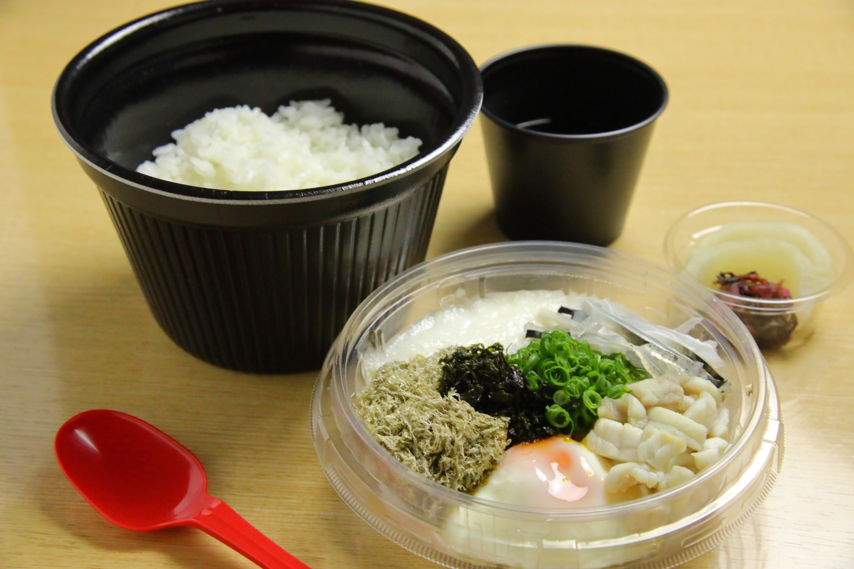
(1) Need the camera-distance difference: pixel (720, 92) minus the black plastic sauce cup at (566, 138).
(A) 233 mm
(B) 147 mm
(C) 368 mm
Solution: (B)
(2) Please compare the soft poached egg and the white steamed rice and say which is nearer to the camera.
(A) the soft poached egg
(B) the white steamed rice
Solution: (A)
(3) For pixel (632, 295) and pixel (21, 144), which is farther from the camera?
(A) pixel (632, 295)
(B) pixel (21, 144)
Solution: (B)
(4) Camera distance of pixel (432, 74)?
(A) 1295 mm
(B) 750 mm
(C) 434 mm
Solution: (C)
